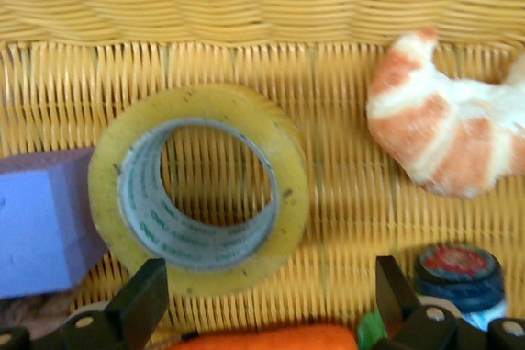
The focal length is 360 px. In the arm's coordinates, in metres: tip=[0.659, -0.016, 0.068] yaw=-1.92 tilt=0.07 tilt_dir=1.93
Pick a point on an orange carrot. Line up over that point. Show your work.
Orange carrot: pixel (315, 337)
Where the gripper would land: (276, 242)
Gap right in the picture: about 0.020 m
Gap up in the picture: about -0.077 m
Picture right, in the arm's axes = (cos(yaw), sin(yaw)) = (cos(-1.92), sin(-1.92)) = (-0.342, -0.940)
Picture up, in the arm's axes = (-sin(yaw), cos(yaw)) = (0.940, -0.342)
Move = gap right * picture right + gap up * picture up = 0.020 * (-0.342, -0.940) + (-0.077) * (0.940, -0.342) = (-0.079, 0.008) m
New position = tip + move = (0.659, -0.016) + (-0.079, 0.008) = (0.580, -0.008) m
Distance to move = sqrt((-0.079)^2 + 0.008^2) = 0.079 m
Already lined up (within 0.02 m)? 0.079 >= 0.02, so no
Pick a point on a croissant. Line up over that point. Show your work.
Croissant: pixel (460, 135)
Where the gripper would land: (276, 242)
Gap right in the picture: about 0.090 m
Gap up in the picture: about 0.056 m
Picture right, in the arm's axes = (cos(yaw), sin(yaw)) = (cos(-1.92), sin(-1.92)) = (-0.342, -0.940)
Picture up, in the arm's axes = (-sin(yaw), cos(yaw)) = (0.940, -0.342)
Move = gap right * picture right + gap up * picture up = 0.090 * (-0.342, -0.940) + 0.056 * (0.940, -0.342) = (0.022, -0.104) m
New position = tip + move = (0.659, -0.016) + (0.022, -0.104) = (0.681, -0.120) m
Distance to move = sqrt(0.022^2 + (-0.104)^2) = 0.106 m
Already lined up (within 0.02 m)? 0.106 >= 0.02, so no
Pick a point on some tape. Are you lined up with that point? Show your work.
Tape: pixel (213, 260)
Where the gripper would land: (276, 242)
Gap right in the picture: about -0.035 m
Gap up in the picture: about -0.015 m
Picture right, in the arm's axes = (cos(yaw), sin(yaw)) = (cos(-1.92), sin(-1.92)) = (-0.342, -0.940)
Picture up, in the arm's axes = (-sin(yaw), cos(yaw)) = (0.940, -0.342)
Move = gap right * picture right + gap up * picture up = -0.035 * (-0.342, -0.940) + (-0.015) * (0.940, -0.342) = (-0.002, 0.038) m
New position = tip + move = (0.659, -0.016) + (-0.002, 0.038) = (0.657, 0.022) m
Distance to move = sqrt((-0.002)^2 + 0.038^2) = 0.038 m
Lined up (within 0.02 m)? 0.038 >= 0.02, so no
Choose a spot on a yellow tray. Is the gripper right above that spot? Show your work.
Yellow tray: pixel (292, 16)
Where the gripper would land: (276, 242)
Gap right in the picture: about 0.010 m
Gap up in the picture: about 0.114 m
Picture right, in the arm's axes = (cos(yaw), sin(yaw)) = (cos(-1.92), sin(-1.92)) = (-0.342, -0.940)
Picture up, in the arm's axes = (-sin(yaw), cos(yaw)) = (0.940, -0.342)
Move = gap right * picture right + gap up * picture up = 0.010 * (-0.342, -0.940) + 0.114 * (0.940, -0.342) = (0.104, -0.048) m
New position = tip + move = (0.659, -0.016) + (0.104, -0.048) = (0.763, -0.064) m
Distance to move = sqrt(0.104^2 + (-0.048)^2) = 0.115 m
Lined up (within 0.02 m)? 0.115 >= 0.02, so no
